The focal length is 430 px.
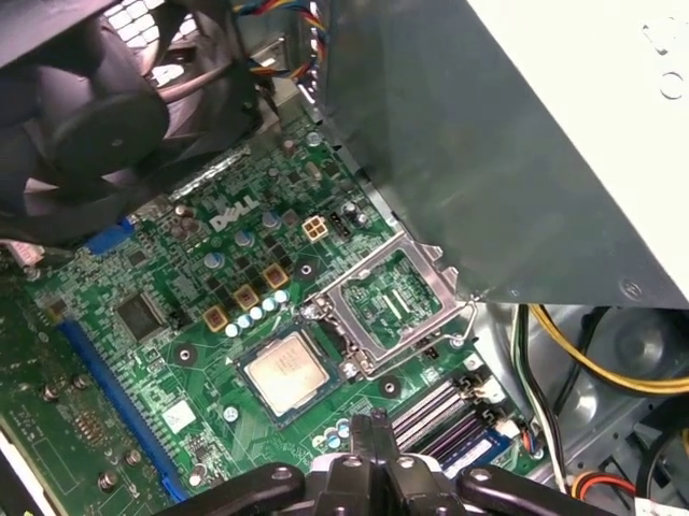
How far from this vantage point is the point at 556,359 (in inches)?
9.40

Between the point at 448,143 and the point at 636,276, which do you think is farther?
the point at 448,143

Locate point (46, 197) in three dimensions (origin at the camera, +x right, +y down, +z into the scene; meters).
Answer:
(-0.101, -0.023, 0.144)

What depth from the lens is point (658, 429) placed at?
221 mm

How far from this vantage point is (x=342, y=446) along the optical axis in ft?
0.71

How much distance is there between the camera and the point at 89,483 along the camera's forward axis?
0.510 ft

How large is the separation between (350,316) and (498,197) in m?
0.11

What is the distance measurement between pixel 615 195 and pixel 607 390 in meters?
0.20

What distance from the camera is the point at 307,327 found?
8.59 inches

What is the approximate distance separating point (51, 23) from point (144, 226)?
14.7 cm

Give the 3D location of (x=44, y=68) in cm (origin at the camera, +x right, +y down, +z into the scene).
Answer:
(-7.2, -4.8, 10.3)

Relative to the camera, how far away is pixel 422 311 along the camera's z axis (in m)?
0.23

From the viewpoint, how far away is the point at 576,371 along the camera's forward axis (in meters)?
0.24

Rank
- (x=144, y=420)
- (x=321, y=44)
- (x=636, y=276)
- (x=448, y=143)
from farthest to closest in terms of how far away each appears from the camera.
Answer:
1. (x=144, y=420)
2. (x=321, y=44)
3. (x=448, y=143)
4. (x=636, y=276)

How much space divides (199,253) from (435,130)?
13.8 cm

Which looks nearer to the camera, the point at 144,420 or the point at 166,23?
the point at 166,23

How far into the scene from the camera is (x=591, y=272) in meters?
0.11

